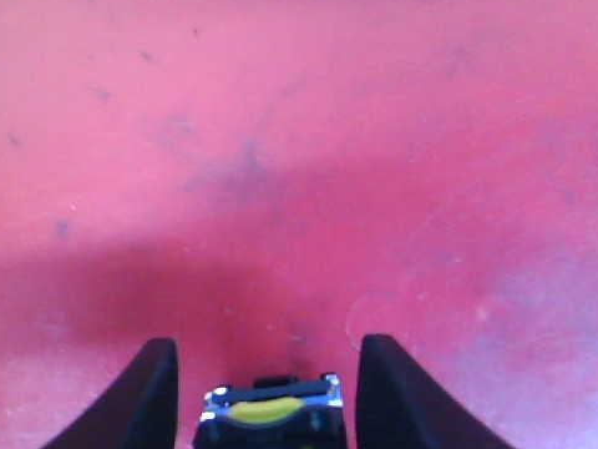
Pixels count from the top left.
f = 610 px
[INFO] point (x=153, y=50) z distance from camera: 167mm
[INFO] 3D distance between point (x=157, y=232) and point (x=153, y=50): 50mm
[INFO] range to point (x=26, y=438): 153mm
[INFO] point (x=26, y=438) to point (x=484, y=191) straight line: 136mm
